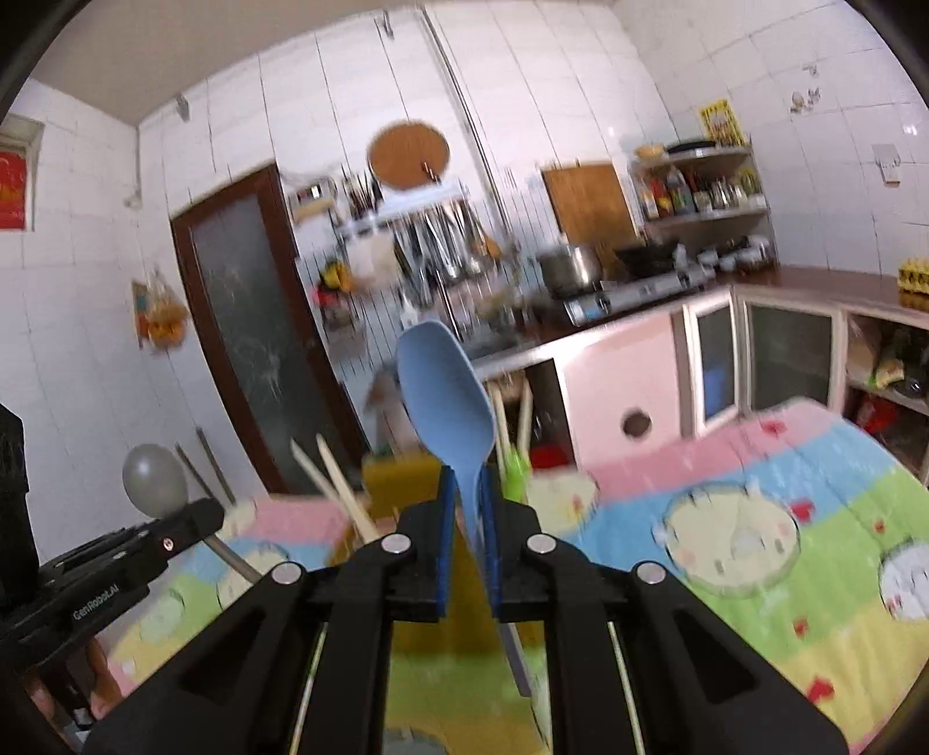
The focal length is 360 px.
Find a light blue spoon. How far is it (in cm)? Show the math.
Pixel: (446, 402)
Edge pixels: (426, 446), (493, 414)
Apparent size = √((493 - 426)² + (446 - 414)²) = 74 px
Physical size ≈ 2.8 cm
Depth = focal length · physical size / apparent size = 360 · 2.8 / 74 = 13.6 cm
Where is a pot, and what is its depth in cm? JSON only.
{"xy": [572, 268], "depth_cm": 123.2}
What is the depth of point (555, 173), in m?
1.50
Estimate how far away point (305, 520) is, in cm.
51.0
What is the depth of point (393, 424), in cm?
111.2
